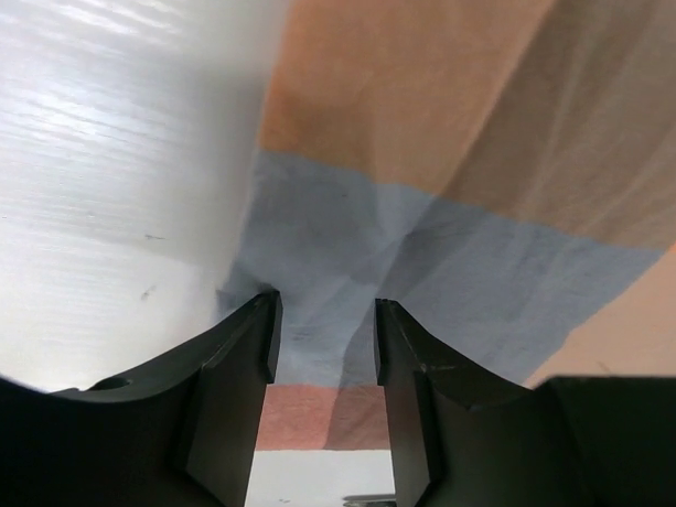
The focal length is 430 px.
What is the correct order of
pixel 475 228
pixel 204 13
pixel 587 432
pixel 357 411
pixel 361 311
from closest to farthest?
pixel 587 432, pixel 204 13, pixel 475 228, pixel 361 311, pixel 357 411

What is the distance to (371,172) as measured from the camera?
0.407 feet

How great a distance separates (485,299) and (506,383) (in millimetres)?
98

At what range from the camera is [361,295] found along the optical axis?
15.9 centimetres

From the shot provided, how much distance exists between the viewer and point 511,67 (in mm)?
111

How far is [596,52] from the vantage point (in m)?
0.11

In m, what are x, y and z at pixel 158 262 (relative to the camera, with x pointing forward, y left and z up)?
(0.144, 0.060, -0.003)

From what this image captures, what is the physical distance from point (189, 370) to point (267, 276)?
0.07 metres

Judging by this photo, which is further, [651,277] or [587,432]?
[651,277]

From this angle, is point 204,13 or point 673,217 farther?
point 673,217

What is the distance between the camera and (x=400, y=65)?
10.8cm

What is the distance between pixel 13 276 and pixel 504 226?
0.16 meters

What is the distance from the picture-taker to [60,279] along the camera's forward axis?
143 mm

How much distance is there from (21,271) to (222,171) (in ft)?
0.25

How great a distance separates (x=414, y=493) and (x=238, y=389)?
0.153 feet

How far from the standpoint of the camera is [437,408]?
0.06m

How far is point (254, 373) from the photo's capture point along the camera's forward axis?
12.2 cm

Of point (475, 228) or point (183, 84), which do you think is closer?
point (183, 84)

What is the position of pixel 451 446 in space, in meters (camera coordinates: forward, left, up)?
(0.056, -0.015, -0.026)

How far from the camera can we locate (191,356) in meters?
0.09

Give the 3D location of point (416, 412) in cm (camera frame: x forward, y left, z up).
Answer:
(7.8, -1.4, -2.9)

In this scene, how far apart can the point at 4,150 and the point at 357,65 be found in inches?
3.69

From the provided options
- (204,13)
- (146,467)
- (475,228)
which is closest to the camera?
(146,467)
